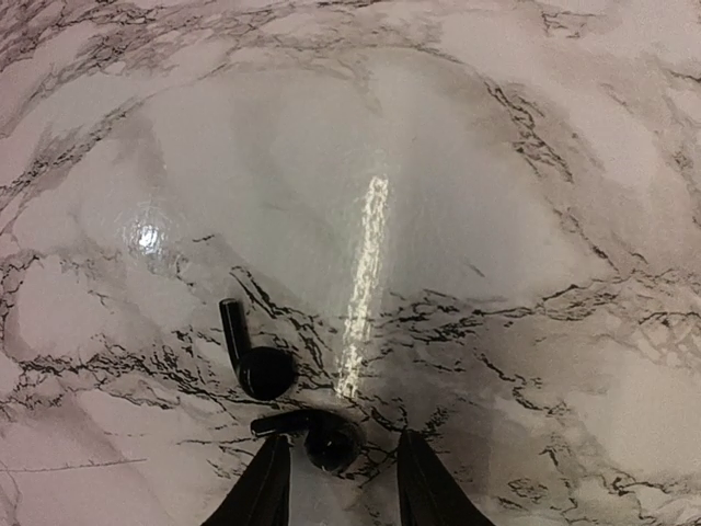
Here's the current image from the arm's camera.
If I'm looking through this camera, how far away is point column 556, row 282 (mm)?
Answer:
It's 100 mm away.
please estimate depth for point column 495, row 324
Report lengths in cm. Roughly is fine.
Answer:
10 cm or so.
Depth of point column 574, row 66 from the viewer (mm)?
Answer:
The depth is 107 mm.
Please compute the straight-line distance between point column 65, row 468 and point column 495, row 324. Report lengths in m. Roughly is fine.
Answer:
approx 0.18 m
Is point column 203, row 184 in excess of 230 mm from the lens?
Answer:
no
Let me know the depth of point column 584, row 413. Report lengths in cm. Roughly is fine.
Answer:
It's roughly 9 cm from the lens.
